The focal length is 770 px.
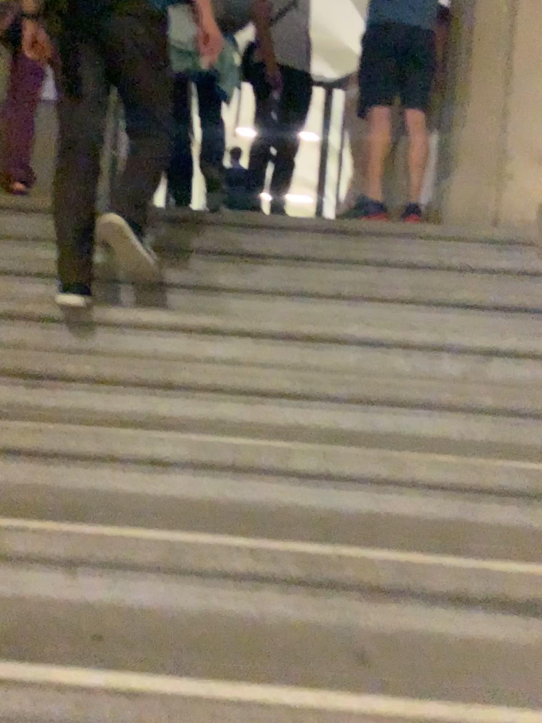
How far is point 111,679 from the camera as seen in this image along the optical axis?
1416 millimetres

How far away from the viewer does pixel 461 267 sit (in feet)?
10.6

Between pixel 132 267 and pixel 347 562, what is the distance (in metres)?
1.17

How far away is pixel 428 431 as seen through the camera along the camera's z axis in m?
2.26

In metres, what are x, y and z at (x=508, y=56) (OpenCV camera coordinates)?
(1.11, -1.42, 3.52)

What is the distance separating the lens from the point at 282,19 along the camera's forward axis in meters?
4.10

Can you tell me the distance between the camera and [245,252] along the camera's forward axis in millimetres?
3334

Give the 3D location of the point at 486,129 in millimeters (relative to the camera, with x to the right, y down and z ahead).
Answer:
(1058, -1140, 3724)

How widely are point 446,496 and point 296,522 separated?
406 mm

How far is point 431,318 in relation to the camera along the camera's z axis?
9.26 feet

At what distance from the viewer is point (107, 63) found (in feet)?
7.90

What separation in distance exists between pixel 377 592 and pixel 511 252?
2236 mm

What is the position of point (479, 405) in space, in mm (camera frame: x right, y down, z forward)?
(641, 136, 2389)

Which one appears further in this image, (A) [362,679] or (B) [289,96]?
(B) [289,96]

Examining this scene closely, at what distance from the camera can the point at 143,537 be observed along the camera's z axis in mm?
1757

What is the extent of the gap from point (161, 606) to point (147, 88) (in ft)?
5.25

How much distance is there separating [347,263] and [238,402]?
45.6 inches

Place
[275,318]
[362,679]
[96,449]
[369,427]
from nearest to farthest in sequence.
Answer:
[362,679] → [96,449] → [369,427] → [275,318]

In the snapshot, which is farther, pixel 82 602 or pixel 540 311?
pixel 540 311

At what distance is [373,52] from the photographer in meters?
3.49

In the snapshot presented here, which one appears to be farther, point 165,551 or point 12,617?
point 165,551

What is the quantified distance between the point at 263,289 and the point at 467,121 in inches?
66.0

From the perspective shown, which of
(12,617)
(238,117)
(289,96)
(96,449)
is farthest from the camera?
(289,96)
